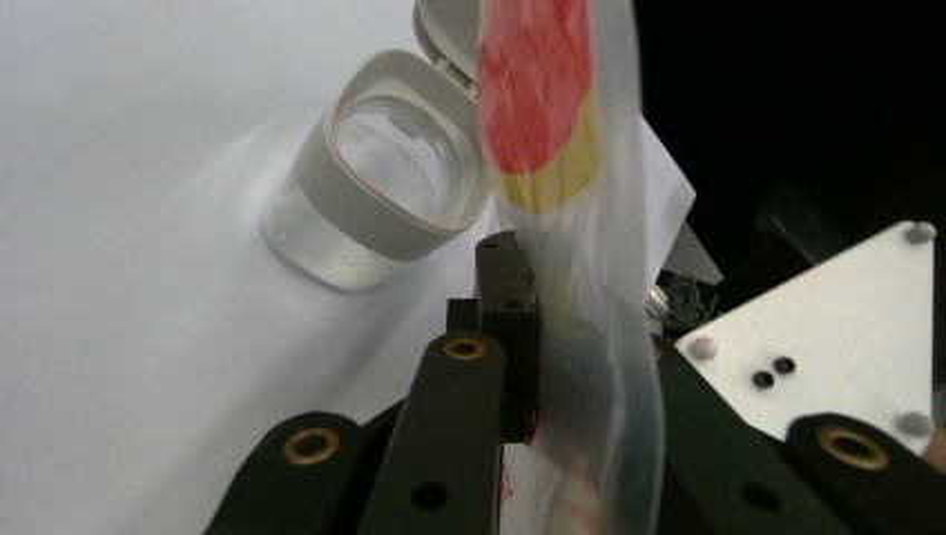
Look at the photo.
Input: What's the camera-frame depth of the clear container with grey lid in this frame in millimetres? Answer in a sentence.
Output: The clear container with grey lid is at a depth of 309 millimetres.
